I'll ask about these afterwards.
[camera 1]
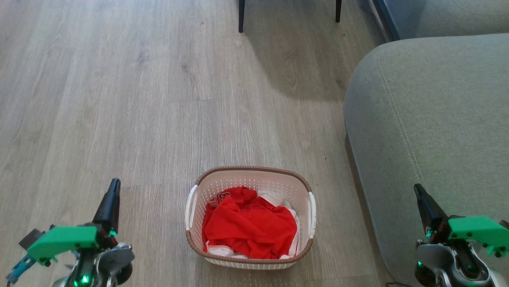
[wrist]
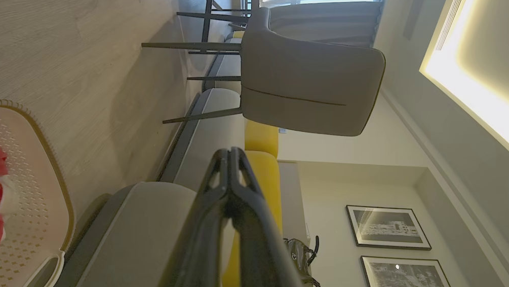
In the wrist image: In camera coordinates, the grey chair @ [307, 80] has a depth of 95cm.
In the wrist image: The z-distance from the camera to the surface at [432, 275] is 220cm.
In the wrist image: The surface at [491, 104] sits 199cm from the camera.
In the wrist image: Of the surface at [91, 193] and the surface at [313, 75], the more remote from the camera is the surface at [313, 75].
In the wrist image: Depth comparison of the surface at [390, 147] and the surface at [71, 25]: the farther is the surface at [390, 147].
